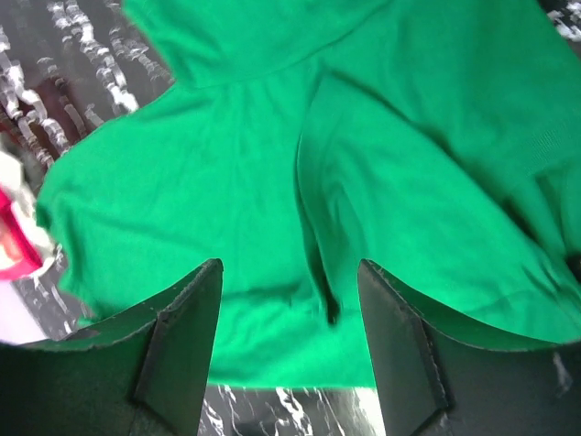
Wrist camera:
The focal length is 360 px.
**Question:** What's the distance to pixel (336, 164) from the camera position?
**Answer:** 0.251 m.

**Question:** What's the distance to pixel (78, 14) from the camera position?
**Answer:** 0.316 m.

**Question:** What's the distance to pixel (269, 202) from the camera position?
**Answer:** 0.292 m.

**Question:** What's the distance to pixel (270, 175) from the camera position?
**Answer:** 0.281 m.

